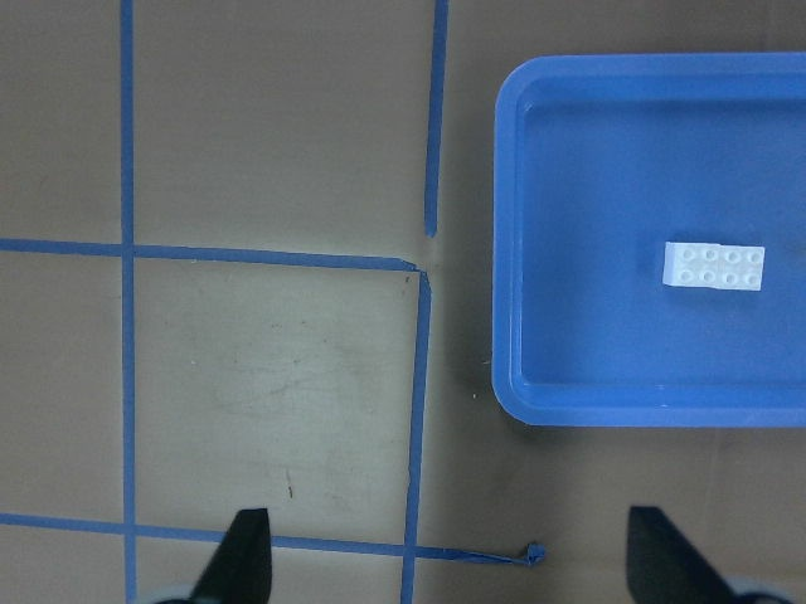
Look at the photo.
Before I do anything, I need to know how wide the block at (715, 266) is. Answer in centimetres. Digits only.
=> 3.3
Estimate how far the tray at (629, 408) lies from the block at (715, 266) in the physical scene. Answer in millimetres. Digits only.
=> 123
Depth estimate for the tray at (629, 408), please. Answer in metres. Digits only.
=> 0.438
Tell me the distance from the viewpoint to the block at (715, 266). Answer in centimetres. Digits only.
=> 42.7
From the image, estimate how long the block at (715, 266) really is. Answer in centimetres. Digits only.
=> 6.8
